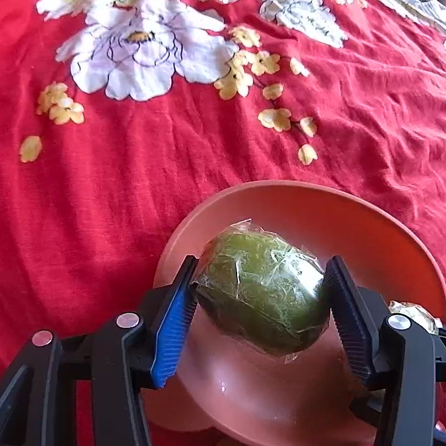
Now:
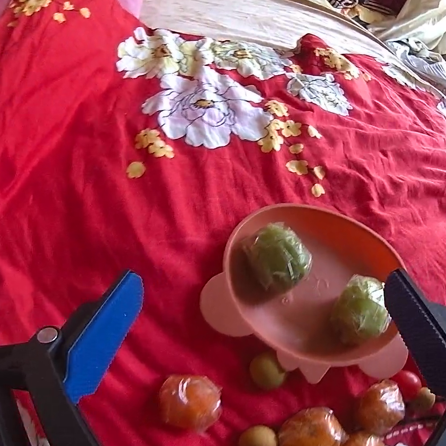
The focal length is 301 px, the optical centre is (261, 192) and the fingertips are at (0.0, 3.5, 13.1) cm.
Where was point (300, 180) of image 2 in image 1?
[280, 140]
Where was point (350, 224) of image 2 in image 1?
[358, 207]
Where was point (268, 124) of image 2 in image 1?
[230, 58]
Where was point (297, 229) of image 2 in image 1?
[279, 223]
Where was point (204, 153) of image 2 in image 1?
[131, 108]
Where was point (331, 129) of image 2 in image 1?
[322, 63]
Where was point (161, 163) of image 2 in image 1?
[64, 133]
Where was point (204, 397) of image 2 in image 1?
out of view
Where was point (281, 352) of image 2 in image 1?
out of view
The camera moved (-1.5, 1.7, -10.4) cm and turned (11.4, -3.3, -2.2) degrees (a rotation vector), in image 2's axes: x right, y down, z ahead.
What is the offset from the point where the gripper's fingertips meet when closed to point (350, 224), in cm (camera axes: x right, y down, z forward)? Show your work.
Same point in image 1: (358, 207)
Lens distortion: small
With the camera's turn undone = (358, 207) rotated by (-11.4, 3.3, 2.2) degrees = (379, 274)
Disparity in y = 274 − 224 = 50 px
Pixels from centre = 274 − 192 = 82 px
Depth = (focal length × move down − pixels from centre × move ahead) / disparity = (301 × 1.7 − 82 × (-10.4)) / 50 = (511.7 − (-852.8)) / 50 = 1364.5 / 50 = 27.3 cm
Right of the camera ≈ 8.3 cm
Down from the camera ≈ 3.0 cm
Offset = (right, down, depth) − fingertips = (8.3, 3.0, 27.3) − (0.0, 3.5, 13.1) = (8.3, -0.5, 14.2) cm
Between the fingers? no
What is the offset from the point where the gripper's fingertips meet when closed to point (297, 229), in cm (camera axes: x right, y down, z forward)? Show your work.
Same point in image 1: (279, 223)
Lens distortion: small
With the camera's turn undone = (279, 223) rotated by (-11.4, 3.3, 2.2) degrees = (295, 287)
Disparity in y = 287 − 229 = 58 px
Pixels from centre = 287 − 192 = 95 px
Depth = (focal length × move down − pixels from centre × move ahead) / disparity = (301 × 1.7 − 95 × (-10.4)) / 58 = (511.7 − (-988)) / 58 = 1499.7 / 58 = 25.9 cm
Right of the camera = (x − centre x) × depth / focal length = (297 − 261) × 25.9 / 301 = 3.1 cm
Down from the camera = (y − centre y) × depth / focal length = (229 − 192) × 25.9 / 301 = 3.2 cm
Offset = (right, down, depth) − fingertips = (3.1, 3.2, 25.9) − (0.0, 3.5, 13.1) = (3.1, -0.3, 12.8) cm
Between the fingers? no
